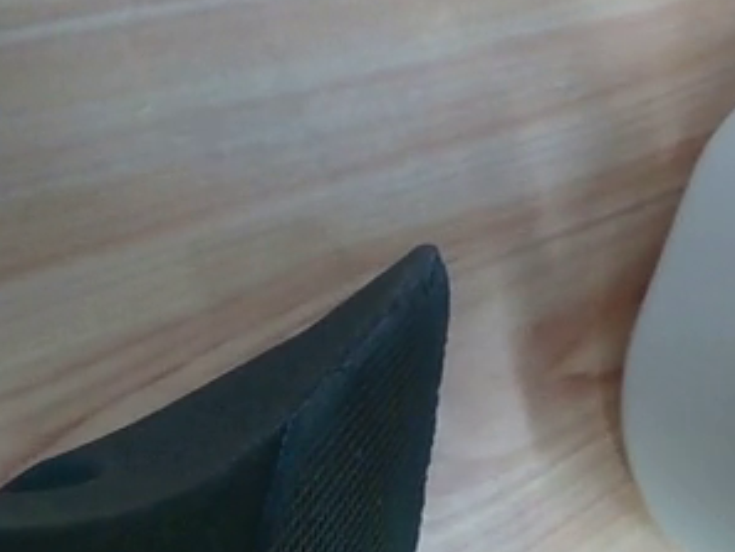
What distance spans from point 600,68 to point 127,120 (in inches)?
3.06

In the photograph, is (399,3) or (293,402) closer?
(293,402)

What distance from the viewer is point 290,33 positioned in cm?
16.3

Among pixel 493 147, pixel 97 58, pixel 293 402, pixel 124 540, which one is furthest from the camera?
pixel 493 147

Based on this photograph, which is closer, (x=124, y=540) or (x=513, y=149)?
(x=124, y=540)

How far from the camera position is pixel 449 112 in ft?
0.57

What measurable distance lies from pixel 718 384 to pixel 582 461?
4.1 cm

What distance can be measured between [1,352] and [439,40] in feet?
0.25

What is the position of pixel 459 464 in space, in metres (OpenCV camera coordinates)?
(0.016, 0.031, 0.183)

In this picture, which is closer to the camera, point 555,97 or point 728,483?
point 728,483

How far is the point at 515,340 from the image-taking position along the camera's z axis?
18.4 cm

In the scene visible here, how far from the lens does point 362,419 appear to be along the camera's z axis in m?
0.11

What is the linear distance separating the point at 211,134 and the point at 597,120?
0.07 metres

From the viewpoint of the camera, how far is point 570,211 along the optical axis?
0.18 metres

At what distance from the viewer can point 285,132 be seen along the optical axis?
0.17 meters

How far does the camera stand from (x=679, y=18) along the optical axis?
18.6 cm

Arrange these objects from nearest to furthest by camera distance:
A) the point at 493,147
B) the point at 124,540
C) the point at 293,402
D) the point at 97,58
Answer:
the point at 124,540 < the point at 293,402 < the point at 97,58 < the point at 493,147

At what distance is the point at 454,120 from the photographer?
17.4cm

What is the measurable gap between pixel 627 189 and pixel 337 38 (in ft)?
0.19

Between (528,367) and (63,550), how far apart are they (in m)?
0.14

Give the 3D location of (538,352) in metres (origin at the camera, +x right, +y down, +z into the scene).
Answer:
(0.030, 0.013, 0.186)

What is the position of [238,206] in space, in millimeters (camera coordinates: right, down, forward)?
(-18, -10, 164)

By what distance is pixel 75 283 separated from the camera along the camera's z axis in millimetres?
158
